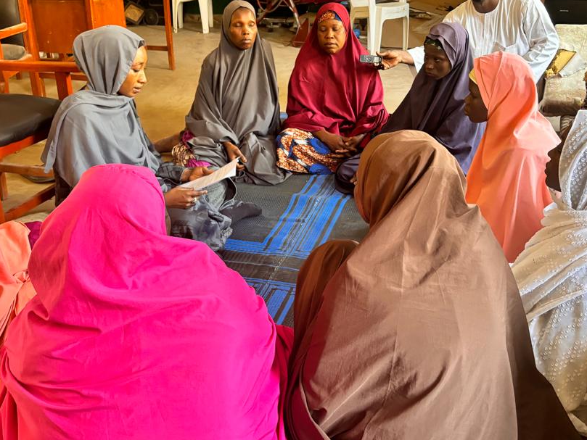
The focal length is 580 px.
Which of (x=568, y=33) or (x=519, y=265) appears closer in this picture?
(x=519, y=265)

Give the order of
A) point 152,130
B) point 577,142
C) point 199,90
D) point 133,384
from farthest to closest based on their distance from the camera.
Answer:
point 152,130, point 199,90, point 577,142, point 133,384

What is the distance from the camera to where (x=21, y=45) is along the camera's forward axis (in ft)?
14.9

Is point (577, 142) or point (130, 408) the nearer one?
point (130, 408)

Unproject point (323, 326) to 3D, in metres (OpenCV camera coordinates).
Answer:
(0.06, 0.23, 1.25)

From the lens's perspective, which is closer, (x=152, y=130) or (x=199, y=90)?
(x=199, y=90)

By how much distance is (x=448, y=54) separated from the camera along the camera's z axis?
2923mm

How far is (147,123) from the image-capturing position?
14.2ft

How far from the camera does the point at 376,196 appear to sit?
1483 mm

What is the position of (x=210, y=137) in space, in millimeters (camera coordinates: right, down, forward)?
(-484, -479, 3345)

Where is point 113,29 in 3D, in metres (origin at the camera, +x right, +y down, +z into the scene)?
(-0.78, -0.83, 2.47)

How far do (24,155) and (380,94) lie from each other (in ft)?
7.69

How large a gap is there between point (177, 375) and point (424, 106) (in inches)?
94.3

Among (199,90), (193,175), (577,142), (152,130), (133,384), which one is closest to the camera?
(133,384)

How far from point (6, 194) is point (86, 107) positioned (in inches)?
46.1

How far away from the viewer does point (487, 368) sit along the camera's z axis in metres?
1.24

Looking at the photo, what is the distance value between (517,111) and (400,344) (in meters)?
1.51

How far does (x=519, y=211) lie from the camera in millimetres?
2251

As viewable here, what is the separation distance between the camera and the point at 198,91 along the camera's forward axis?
347 cm

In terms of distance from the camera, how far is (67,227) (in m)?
1.19

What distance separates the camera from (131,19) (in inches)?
292

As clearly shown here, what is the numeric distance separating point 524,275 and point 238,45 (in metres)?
2.35

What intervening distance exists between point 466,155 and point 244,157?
3.96 feet
